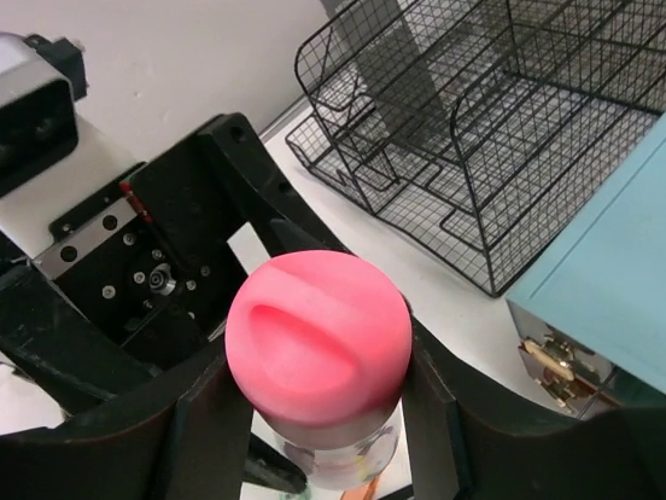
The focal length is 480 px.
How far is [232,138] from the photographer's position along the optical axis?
0.21 meters

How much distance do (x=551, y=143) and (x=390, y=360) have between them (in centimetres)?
56.6

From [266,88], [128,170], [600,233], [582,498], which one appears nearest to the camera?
[582,498]

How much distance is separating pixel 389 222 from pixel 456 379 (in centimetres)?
54.6

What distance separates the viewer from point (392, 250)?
1.977 feet

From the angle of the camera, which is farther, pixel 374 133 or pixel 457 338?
pixel 374 133

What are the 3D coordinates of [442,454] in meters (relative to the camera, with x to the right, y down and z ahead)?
(0.019, 0.036, 0.082)

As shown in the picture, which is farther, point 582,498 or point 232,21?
point 232,21

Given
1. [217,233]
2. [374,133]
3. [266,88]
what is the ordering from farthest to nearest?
[266,88]
[374,133]
[217,233]

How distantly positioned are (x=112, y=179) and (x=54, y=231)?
0.100 feet

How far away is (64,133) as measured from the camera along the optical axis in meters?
0.18

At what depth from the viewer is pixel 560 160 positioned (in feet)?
1.85

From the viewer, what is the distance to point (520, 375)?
443mm

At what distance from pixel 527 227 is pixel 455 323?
0.457 ft

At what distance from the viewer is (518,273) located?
1.655 feet

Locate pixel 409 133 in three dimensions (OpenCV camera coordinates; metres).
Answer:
(0.110, -0.166, 0.685)

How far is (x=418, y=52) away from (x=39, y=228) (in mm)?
556

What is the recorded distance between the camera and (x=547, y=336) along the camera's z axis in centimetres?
33.5

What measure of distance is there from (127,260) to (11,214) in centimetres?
4.3

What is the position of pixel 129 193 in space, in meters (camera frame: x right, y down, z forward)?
(-0.081, -0.022, 0.192)

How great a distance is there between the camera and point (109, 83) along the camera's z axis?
0.81m

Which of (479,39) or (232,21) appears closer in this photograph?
(479,39)

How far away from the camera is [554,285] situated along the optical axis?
12.82 inches
